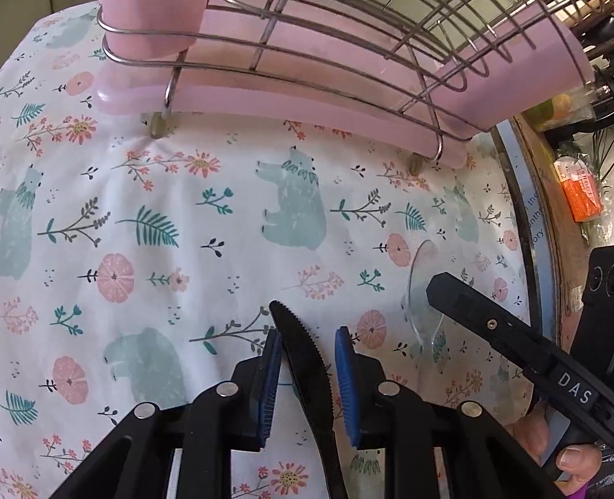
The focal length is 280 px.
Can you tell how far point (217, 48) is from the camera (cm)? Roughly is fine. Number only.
12
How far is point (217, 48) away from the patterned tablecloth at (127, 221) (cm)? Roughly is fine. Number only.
10
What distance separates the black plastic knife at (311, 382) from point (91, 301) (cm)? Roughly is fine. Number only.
11
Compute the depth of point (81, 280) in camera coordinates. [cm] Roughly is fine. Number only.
10
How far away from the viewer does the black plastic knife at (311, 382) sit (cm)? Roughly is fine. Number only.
13
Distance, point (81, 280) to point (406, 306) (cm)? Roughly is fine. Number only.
18
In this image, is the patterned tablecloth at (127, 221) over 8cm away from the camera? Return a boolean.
True
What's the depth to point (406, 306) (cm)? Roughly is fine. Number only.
17
